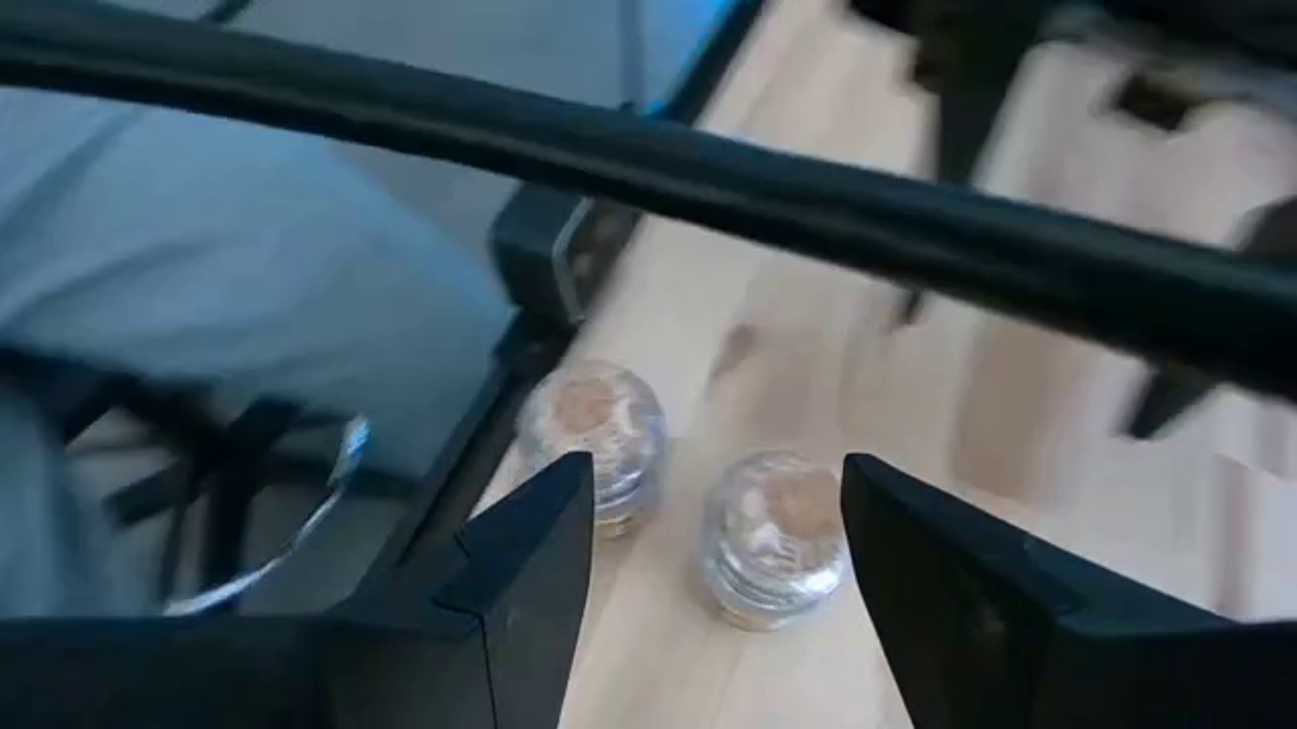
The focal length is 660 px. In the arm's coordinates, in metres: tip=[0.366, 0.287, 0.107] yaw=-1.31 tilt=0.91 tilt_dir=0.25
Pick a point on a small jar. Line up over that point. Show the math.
Small jar: pixel (773, 517)
Where the gripper would land: (687, 617)
Offset right in the image ≈ 0.019 m
Offset up in the image ≈ 0.012 m
Image right, in the arm's axes = (cos(yaw), sin(yaw)) = (cos(-1.31), sin(-1.31)) = (0.258, -0.966)
Image up, in the arm's axes = (-sin(yaw), cos(yaw)) = (0.966, 0.258)
Move = offset right × image right + offset up × image up = 0.019 × (0.258, -0.966) + 0.012 × (0.966, 0.258) = (0.016, -0.015) m
Goal = tip + move = (0.366, 0.287) + (0.016, -0.015) = (0.382, 0.272) m
Distance to move = √(0.016² + (-0.015)²) = 0.022 m
Lined up to begin with (within 0.02 m)? 0.022 ≥ 0.02, so no
